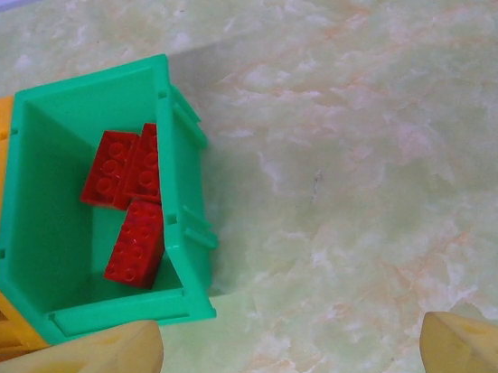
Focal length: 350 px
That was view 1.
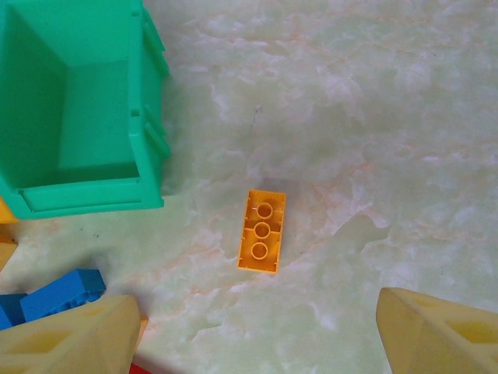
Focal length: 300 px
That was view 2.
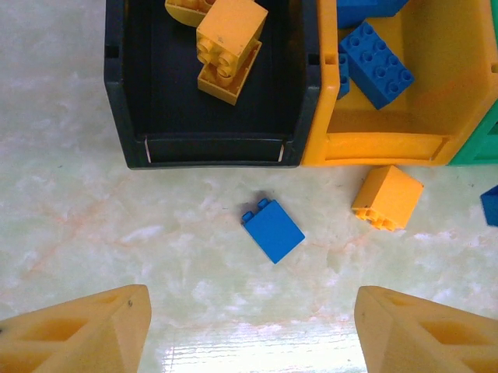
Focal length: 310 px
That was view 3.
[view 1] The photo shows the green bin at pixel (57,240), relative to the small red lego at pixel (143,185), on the left.
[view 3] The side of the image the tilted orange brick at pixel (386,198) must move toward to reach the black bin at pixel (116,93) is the left.
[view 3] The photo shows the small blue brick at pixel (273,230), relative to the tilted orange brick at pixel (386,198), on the left.
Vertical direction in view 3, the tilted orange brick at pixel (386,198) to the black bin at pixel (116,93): up.
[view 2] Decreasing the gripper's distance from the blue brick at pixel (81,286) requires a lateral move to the left.
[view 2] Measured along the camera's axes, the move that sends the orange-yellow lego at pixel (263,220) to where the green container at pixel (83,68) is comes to 7.3 in to the left, 6.0 in up and 2.7 in forward.
